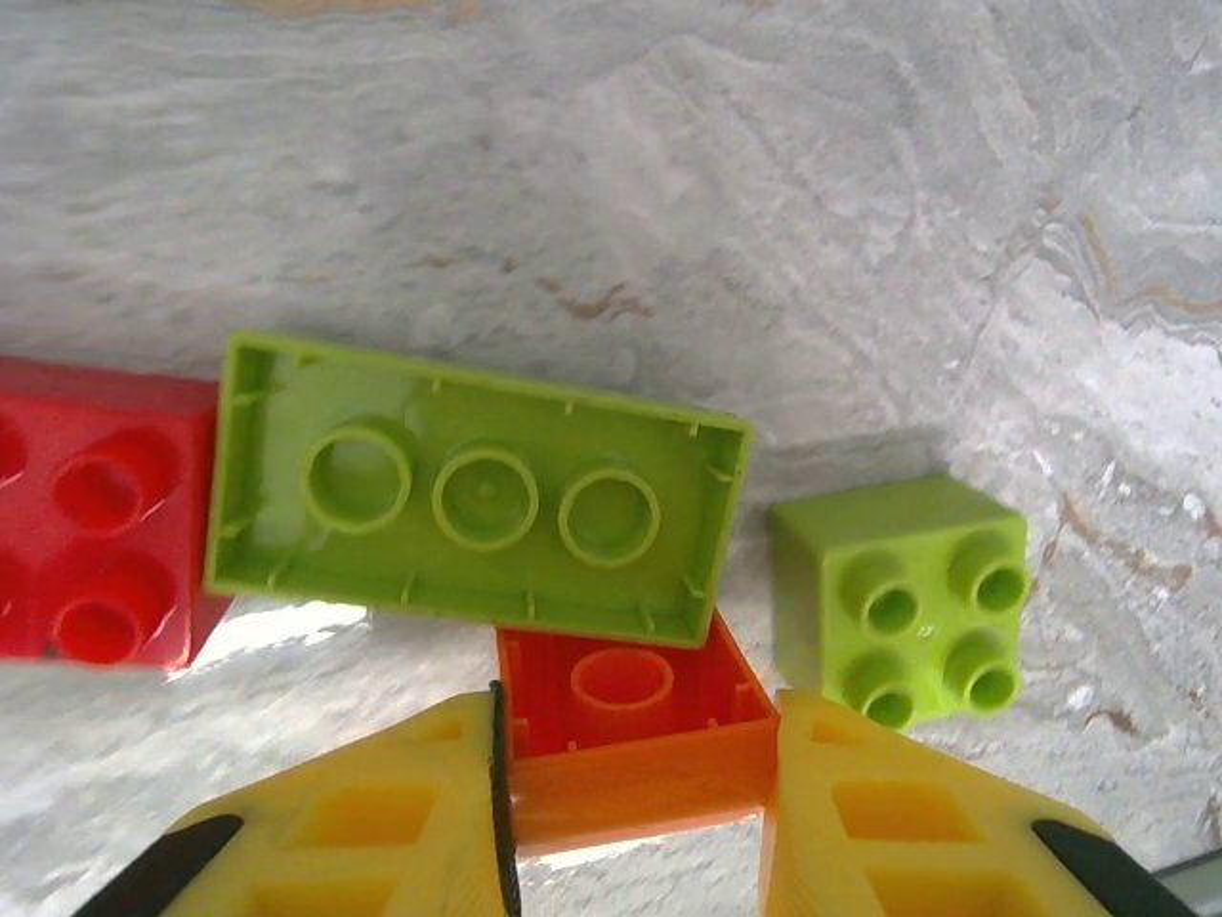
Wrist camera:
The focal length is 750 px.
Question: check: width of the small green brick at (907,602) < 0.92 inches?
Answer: no

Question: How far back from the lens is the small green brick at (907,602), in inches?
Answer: roughly 4.0 inches

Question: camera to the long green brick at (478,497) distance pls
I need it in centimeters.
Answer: roughly 9.0 centimeters

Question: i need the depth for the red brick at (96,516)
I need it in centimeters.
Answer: roughly 8.2 centimeters

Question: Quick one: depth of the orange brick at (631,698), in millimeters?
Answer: roughly 90 millimeters

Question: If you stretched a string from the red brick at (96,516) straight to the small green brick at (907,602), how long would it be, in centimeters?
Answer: roughly 10.0 centimeters

